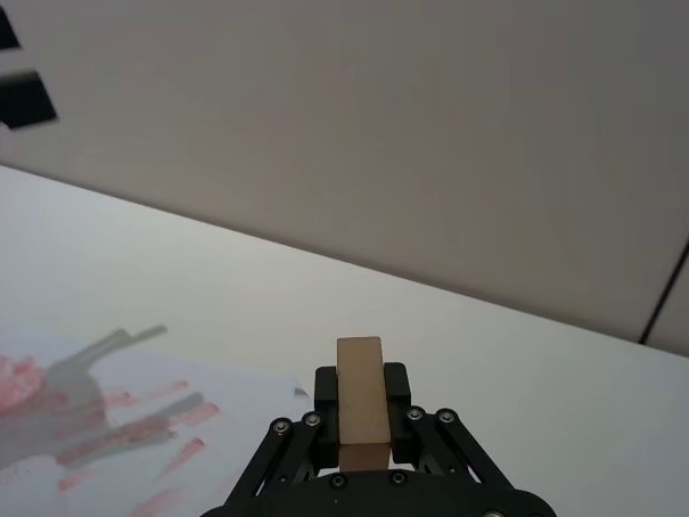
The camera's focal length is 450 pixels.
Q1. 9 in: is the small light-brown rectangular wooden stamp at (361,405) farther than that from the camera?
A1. no

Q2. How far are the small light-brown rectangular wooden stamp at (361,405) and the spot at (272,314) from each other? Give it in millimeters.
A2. 220

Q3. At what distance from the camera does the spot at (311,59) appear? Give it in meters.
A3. 0.396

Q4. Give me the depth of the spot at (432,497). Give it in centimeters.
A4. 10.3

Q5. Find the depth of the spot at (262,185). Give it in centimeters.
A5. 47.4

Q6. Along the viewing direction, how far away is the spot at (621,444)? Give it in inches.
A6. 11.0

